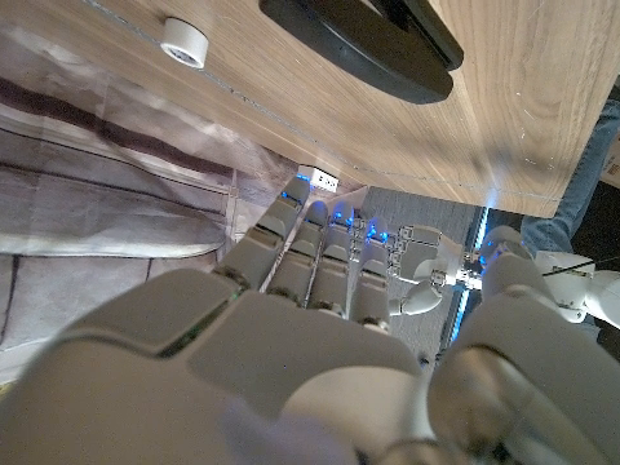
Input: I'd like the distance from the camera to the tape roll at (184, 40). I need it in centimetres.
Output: 32.5
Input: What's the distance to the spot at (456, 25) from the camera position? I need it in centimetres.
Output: 19.1
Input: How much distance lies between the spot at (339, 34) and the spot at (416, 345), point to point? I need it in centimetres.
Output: 224.9
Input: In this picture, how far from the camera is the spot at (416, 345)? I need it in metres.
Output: 2.063
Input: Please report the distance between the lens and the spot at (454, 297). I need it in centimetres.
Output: 185.3
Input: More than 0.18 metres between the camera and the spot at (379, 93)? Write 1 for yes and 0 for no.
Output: 1
